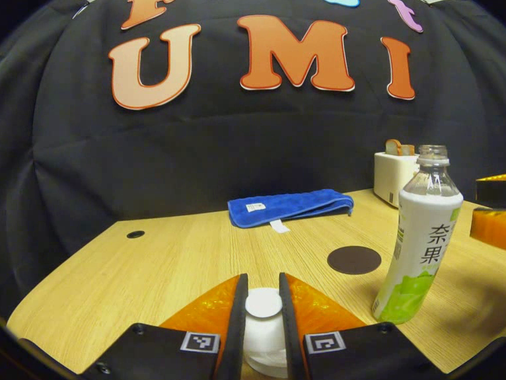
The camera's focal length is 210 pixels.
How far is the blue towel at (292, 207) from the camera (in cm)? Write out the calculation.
Physical size ~ 35.2 cm
Edge pixels: (229, 215), (352, 200)
Size in pixels = sqrt((352 - 229)**2 + (215 - 200)**2) = 124 px
Distance from the camera = focal length * physical size / size in pixels = 210 * 35.2 / 124 = 59.6 cm
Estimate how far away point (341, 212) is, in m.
0.56
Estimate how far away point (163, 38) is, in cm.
43.2
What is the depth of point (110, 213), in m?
0.59
